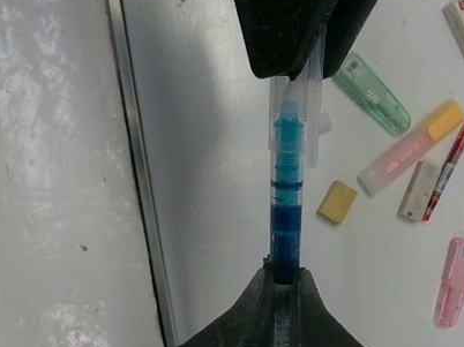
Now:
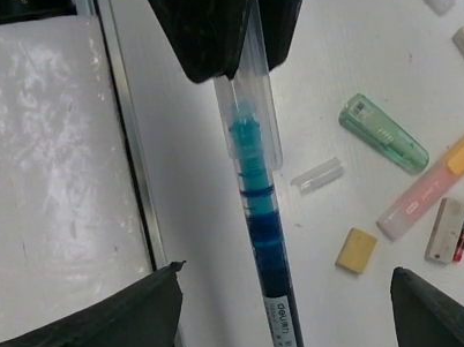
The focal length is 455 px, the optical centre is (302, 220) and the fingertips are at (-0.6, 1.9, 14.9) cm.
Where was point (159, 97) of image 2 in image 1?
[156, 30]
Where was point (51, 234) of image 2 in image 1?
[36, 159]
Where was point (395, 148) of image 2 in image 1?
[381, 108]
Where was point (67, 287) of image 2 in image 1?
[51, 214]
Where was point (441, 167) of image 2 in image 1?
[421, 132]
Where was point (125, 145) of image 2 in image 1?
[117, 76]
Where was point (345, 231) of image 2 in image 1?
[329, 182]
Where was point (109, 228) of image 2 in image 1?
[98, 159]
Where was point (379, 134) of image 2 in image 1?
[368, 94]
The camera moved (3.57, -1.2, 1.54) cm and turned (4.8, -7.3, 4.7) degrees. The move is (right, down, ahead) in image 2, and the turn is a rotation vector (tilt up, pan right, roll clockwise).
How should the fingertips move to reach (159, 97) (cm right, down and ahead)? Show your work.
Match in image 1: (156, 30)
Lens distortion: small
With the camera's turn undone = (156, 30) rotated by (-4.8, 7.3, -4.7) degrees = (208, 88)
Disparity in x = 208 - 159 = 49 px
Pixels from centre = 208 - 302 = -94 px
Depth = (focal length * move right - pixels from centre * move ahead) / disparity = (455 * 3.57 - (-94) * 1.54) / 49 = (1624.35 - (-144.76)) / 49 = 1769.11 / 49 = 36.1 cm
Right of the camera = (x - centre x) * depth / focal length = (159 - 302) * 36.1 / 455 = -11.3 cm
Down from the camera = (y - centre y) * depth / focal length = (97 - 220) * 36.1 / 455 = -9.8 cm
From the fingertips = (right, down, depth) - fingertips = (-11.3, -9.8, 36.1) - (-0.6, 1.9, 14.9) = (-10.7, -11.7, 21.2) cm
Would the fingertips close on that exact spot? no
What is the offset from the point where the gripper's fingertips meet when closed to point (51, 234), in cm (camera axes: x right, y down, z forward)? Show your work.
Match in image 1: (36, 159)
Lens distortion: small
With the camera's turn undone = (36, 159) rotated by (-4.8, 7.3, -4.7) degrees = (108, 218)
Disparity in x = 108 - 51 = 57 px
Pixels from centre = 108 - 302 = -194 px
Depth = (focal length * move right - pixels from centre * move ahead) / disparity = (455 * 3.57 - (-194) * 1.54) / 57 = (1624.35 - (-298.76)) / 57 = 1923.11 / 57 = 33.7 cm
Right of the camera: about -18.8 cm
Down from the camera: about 1.1 cm
From the fingertips = (right, down, depth) - fingertips = (-18.8, 1.1, 33.7) - (-0.6, 1.9, 14.9) = (-18.2, -0.8, 18.8) cm
Would the fingertips close on that exact spot? no
